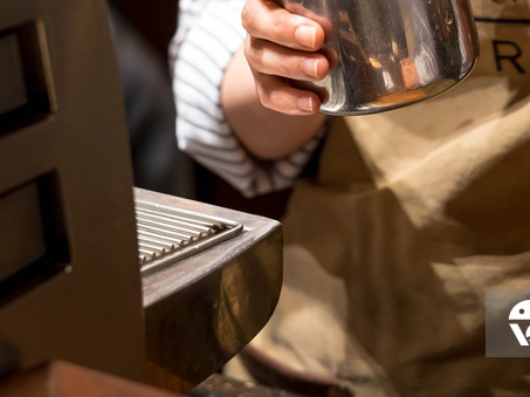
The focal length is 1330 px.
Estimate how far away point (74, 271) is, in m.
0.482
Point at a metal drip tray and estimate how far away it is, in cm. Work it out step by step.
Position in the image: (201, 285)
Opposite edges: (190, 388), (208, 205)
Size in pixels = sqrt((208 - 190)^2 + (388 - 205)^2) = 184 px
Actual size: about 7.5 cm
Distance = focal length * actual size / size in pixels = 1330 * 7.5 / 184 = 54.2 cm
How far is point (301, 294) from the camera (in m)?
0.877
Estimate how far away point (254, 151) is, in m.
0.850
